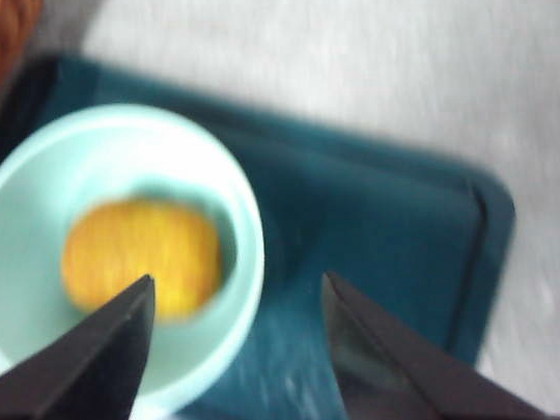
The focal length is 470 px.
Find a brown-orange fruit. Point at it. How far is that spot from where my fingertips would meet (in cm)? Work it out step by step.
Where the fingertips would meet: pixel (240, 289), depth: about 12.3 cm
Brown-orange fruit: pixel (139, 256), depth: about 19.1 cm
Forward = object depth - fingertip depth = 19.1 - 12.3 = 6.8 cm
Right of the fingertips: about -4.1 cm
Down from the fingertips: about 0.3 cm
Distance = sqrt(forward^2 + right^2 + down^2) = sqrt(6.8^2 + (-4.1)^2 + 0.3^2) = 7.9 cm
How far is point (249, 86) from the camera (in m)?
0.251
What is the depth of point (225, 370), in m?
0.219
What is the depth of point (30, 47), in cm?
27.4
